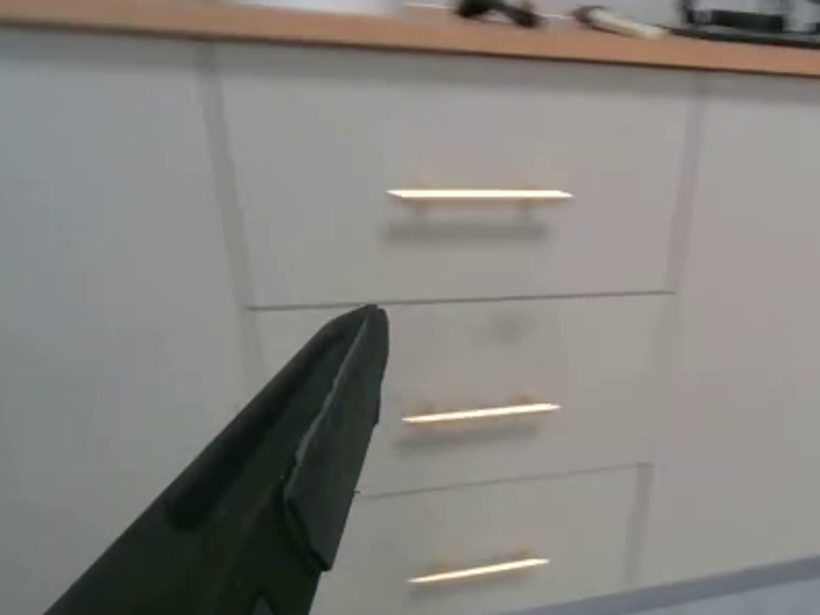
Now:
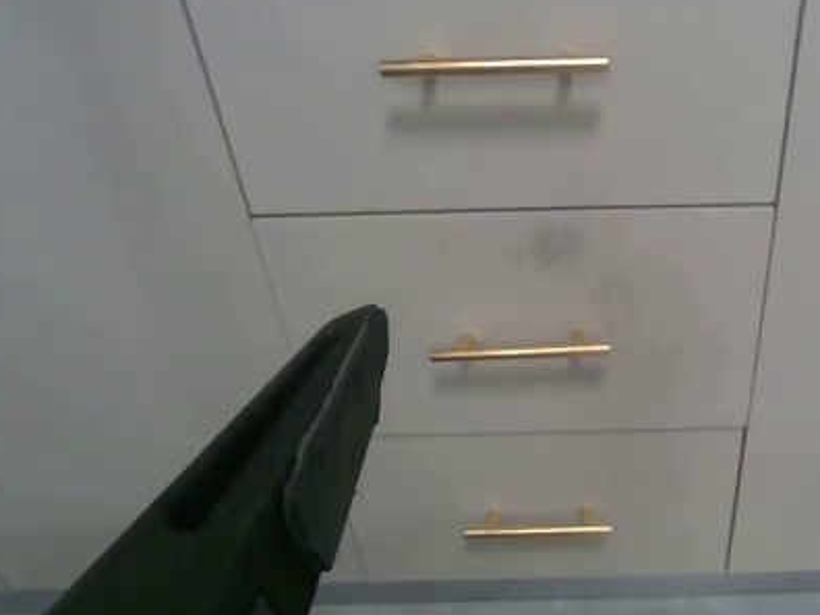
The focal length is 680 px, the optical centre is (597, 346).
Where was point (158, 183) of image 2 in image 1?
[165, 284]
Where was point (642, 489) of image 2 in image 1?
[563, 525]
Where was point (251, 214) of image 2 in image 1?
[249, 307]
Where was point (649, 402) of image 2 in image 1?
[573, 449]
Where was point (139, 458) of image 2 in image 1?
[77, 552]
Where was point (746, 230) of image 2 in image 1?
[650, 312]
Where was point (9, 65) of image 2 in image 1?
[40, 185]
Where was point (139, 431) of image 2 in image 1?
[85, 523]
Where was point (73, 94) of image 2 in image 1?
[99, 209]
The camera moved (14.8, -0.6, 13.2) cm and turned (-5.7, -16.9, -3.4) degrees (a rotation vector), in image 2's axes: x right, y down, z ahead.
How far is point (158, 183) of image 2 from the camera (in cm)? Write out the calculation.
Same point in image 1: (165, 284)
Lens distortion: small
Without the rotation = (165, 284) rotated by (5.7, 16.9, 3.4) degrees = (410, 209)
Shift in x = 410 - 158 = 252 px
Pixels from centre = 410 - 597 = -187 px
Depth = (focal length × move right - pixels from centre × move ahead) / shift = (680 × 14.8 - (-187) × 13.2) / 252 = (10064 - (-2468.4)) / 252 = 12532.4 / 252 = 49.7 cm
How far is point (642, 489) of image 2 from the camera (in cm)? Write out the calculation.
Same point in image 1: (563, 525)
Lens distortion: small
Without the rotation = (563, 525) rotated by (5.7, 16.9, 3.4) degrees = (757, 461)
Shift in x = 757 - 642 = 115 px
Pixels from centre = 757 - 597 = 160 px
Depth = (focal length × move right - pixels from centre × move ahead) / shift = (680 × 14.8 - 160 × 13.2) / 115 = (10064 - 2112) / 115 = 7952 / 115 = 69.1 cm
